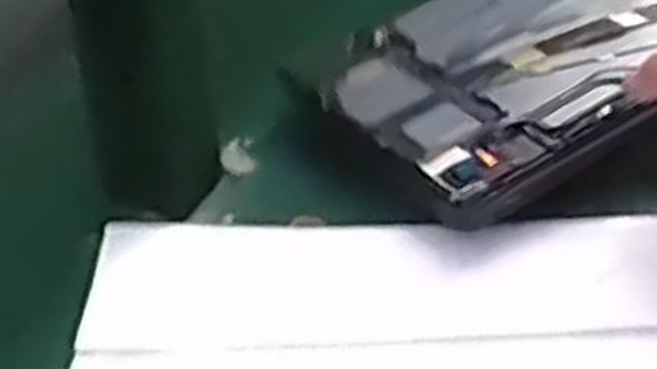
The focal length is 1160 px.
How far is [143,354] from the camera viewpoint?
18.71 inches

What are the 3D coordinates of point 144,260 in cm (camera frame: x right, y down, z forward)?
(-7.9, 3.2, 50.8)

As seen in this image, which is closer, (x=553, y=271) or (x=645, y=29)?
(x=553, y=271)

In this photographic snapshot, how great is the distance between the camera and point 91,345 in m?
0.479

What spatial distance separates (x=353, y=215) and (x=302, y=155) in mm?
41

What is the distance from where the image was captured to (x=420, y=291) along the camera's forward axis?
1.660ft

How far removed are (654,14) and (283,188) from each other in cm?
22.8

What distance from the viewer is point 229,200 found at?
57.8 cm

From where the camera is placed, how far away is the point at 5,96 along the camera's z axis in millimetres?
854

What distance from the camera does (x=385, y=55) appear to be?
1.945 feet

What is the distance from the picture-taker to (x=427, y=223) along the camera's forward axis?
521 millimetres

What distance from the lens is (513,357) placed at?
46.1 centimetres

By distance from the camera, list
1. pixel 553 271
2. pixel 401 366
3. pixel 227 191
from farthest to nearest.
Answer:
pixel 227 191, pixel 553 271, pixel 401 366

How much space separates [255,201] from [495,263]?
0.128 meters

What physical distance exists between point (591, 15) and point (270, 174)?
0.685ft

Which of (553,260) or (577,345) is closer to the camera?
(577,345)

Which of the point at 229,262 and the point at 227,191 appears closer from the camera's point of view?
the point at 229,262

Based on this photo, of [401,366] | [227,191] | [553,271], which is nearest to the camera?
[401,366]

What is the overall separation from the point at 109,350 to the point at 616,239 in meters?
0.226

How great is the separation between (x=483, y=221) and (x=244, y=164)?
127 mm

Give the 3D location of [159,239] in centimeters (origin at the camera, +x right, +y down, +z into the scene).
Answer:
(-7.4, 2.4, 52.0)

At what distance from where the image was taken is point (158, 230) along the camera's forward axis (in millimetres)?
525

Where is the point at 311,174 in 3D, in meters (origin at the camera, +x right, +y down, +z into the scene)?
(-0.008, -0.005, 0.555)
